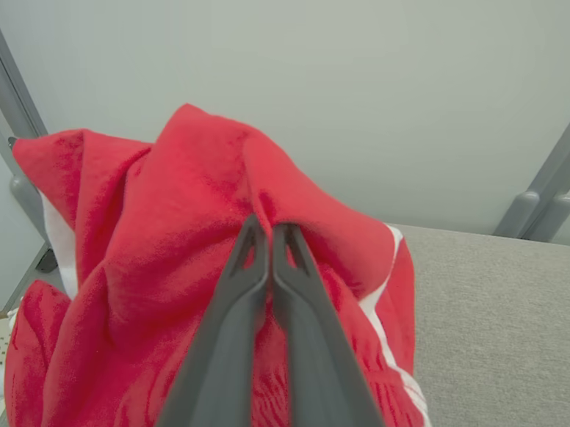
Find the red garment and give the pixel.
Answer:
[141,259]

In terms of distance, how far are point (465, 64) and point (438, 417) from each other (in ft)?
1.58

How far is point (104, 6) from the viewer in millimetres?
537

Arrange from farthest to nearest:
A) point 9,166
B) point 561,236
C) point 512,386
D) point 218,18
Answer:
point 561,236
point 9,166
point 218,18
point 512,386

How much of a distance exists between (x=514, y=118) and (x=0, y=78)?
0.87 m

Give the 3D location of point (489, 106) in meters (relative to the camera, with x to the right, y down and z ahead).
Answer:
(0.321, -0.170, 0.579)

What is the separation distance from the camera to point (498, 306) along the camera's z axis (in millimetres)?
355

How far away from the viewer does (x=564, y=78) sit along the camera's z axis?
0.54 meters

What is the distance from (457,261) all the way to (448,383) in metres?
0.14

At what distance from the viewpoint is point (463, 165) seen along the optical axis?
2.171 feet

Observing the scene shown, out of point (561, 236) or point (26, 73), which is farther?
point (561, 236)

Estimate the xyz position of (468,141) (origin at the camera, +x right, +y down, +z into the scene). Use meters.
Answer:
(0.310, -0.123, 0.627)

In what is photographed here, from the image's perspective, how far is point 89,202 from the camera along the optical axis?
153 mm

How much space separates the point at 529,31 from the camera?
0.50 meters

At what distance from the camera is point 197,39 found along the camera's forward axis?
1.838ft

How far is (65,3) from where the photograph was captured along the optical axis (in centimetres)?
53.9

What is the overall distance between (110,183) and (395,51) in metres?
0.51

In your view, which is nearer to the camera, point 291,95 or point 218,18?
point 218,18
